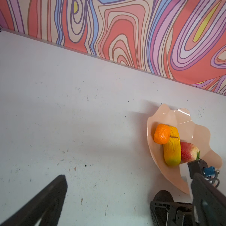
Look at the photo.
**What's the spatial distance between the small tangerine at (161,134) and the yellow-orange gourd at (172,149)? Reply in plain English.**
The real-world distance between the small tangerine at (161,134) and the yellow-orange gourd at (172,149) is approximately 0.055m.

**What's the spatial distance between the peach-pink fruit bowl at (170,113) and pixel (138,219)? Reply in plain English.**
The real-world distance between the peach-pink fruit bowl at (170,113) and pixel (138,219) is approximately 0.300m.

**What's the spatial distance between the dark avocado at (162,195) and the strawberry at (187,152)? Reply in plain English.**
The real-world distance between the dark avocado at (162,195) and the strawberry at (187,152) is approximately 0.138m.

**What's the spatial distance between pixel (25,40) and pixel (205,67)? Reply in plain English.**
The real-world distance between pixel (25,40) and pixel (205,67) is approximately 0.797m.

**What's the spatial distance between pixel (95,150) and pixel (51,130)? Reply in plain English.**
The real-world distance between pixel (95,150) and pixel (51,130) is approximately 0.119m.

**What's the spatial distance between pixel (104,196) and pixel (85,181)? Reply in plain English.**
The real-world distance between pixel (104,196) and pixel (85,181) is approximately 0.052m.

